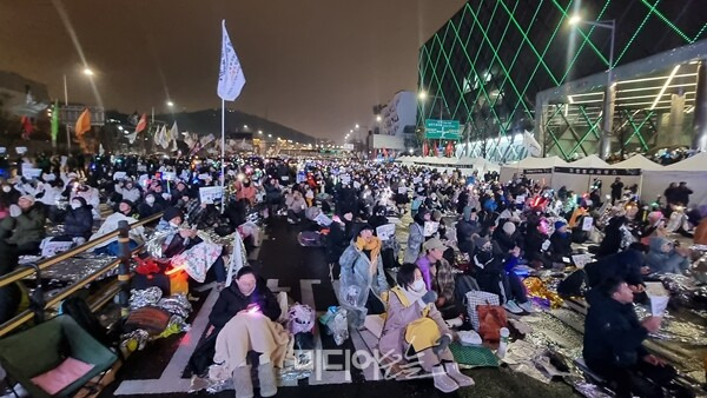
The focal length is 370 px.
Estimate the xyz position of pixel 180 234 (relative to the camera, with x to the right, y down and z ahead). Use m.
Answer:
(-2.98, 0.62, 6.43)

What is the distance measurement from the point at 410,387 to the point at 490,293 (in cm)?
256

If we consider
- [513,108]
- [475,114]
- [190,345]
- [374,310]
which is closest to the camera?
[190,345]

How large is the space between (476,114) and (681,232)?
137 feet

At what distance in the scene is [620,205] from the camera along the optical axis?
13891 millimetres

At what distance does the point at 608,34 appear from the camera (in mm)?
27547

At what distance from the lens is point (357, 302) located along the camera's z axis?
5.40 m

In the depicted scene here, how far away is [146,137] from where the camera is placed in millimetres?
69562

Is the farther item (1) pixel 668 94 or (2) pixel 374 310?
(1) pixel 668 94

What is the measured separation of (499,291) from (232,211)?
7599mm

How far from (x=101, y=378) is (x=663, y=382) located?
5.81 meters

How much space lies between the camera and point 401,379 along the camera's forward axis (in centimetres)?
409

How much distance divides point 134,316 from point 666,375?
622 centimetres

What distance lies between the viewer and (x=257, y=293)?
4.21 m

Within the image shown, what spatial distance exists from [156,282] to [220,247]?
133 centimetres

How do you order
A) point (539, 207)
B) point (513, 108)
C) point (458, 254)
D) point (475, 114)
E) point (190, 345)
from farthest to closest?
point (475, 114), point (513, 108), point (539, 207), point (458, 254), point (190, 345)

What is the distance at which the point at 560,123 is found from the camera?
32.7 meters

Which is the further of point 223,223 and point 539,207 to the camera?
point 539,207

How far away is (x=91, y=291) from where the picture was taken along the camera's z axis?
19.2ft

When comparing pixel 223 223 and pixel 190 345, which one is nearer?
pixel 190 345

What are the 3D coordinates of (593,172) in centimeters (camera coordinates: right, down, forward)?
(1258, -139, 1953)

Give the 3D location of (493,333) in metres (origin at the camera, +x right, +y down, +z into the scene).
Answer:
(1.94, 1.88, 5.18)

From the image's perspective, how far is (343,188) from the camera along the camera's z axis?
1691cm
